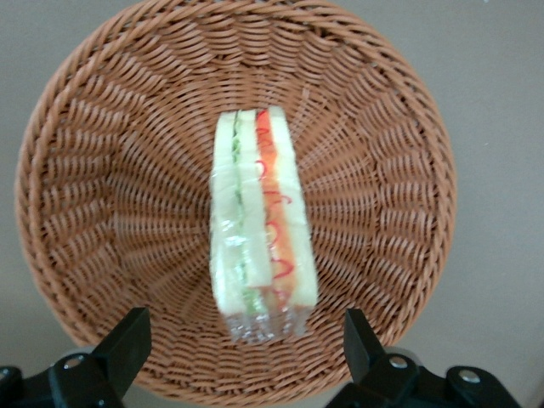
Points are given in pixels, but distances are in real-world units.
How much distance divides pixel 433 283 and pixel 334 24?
0.189 m

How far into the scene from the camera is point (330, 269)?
0.905 ft

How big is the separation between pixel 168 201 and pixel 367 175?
15.9cm

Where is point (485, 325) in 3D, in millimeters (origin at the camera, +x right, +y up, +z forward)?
(199, -110, 309)

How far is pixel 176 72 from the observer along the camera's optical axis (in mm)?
235

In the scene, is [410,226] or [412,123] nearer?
[412,123]

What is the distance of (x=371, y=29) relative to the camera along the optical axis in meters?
0.200

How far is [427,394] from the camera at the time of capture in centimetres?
9.8

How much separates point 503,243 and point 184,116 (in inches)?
11.60

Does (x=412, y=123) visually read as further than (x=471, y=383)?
Yes

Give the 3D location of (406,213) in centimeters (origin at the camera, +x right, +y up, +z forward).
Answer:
(10.1, -0.4, 25.0)

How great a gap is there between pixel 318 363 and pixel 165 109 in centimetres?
22.9

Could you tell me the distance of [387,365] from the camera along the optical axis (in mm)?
103

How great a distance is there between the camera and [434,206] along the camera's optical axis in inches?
9.09

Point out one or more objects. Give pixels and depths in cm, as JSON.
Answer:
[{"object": "sandwich", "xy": [259, 222], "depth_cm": 17.3}, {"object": "basket", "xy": [103, 169], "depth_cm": 25.1}]

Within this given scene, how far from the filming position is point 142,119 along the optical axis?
0.815ft

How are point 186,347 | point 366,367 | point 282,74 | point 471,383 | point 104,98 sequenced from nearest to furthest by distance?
point 471,383
point 366,367
point 104,98
point 282,74
point 186,347

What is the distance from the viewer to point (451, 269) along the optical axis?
0.295m
